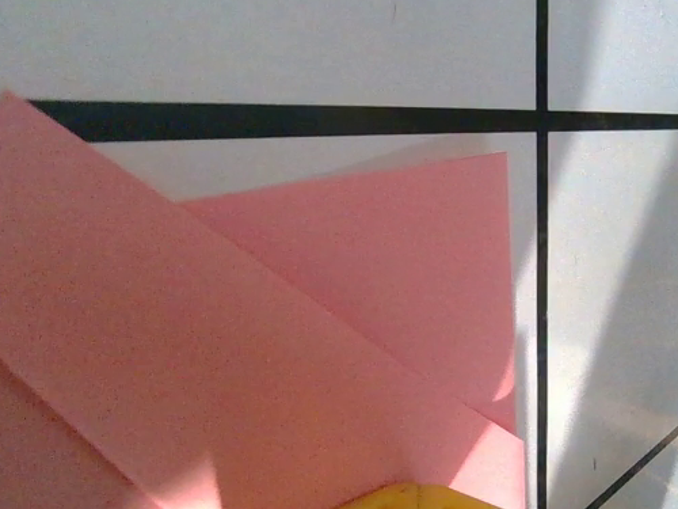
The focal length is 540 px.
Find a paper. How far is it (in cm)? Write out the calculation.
Location: (210, 380)
Edges: (135, 482), (277, 275)
Span in pixels = √((277 − 135)² + (482 − 275)²) = 251 px
True span ≈ 3.0 cm
Depth = focal length × true span ÷ span in pixels = 540 × 3.0 ÷ 251 = 6.5 cm
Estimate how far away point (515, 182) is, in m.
0.102
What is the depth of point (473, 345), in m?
0.101
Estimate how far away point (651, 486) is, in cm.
17.5
